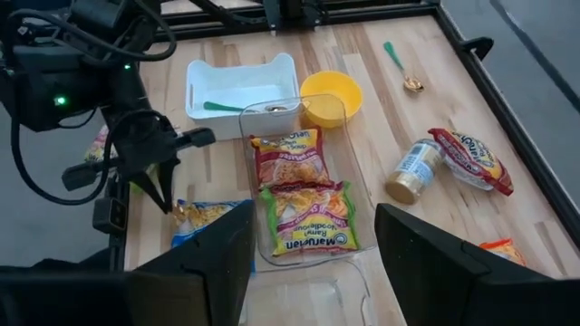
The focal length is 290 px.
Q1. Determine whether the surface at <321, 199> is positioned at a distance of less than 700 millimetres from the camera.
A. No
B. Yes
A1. B.

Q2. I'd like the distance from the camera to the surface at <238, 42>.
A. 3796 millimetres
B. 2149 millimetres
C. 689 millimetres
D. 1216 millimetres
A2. C.

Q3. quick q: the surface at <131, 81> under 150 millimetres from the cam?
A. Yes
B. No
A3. B.

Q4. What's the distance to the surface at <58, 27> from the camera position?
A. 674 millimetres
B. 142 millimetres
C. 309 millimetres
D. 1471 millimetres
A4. C.

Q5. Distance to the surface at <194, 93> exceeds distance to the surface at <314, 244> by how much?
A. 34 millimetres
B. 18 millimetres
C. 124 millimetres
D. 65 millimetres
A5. C.

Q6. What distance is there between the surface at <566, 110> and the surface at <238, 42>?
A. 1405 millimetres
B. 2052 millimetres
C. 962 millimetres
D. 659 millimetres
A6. B.

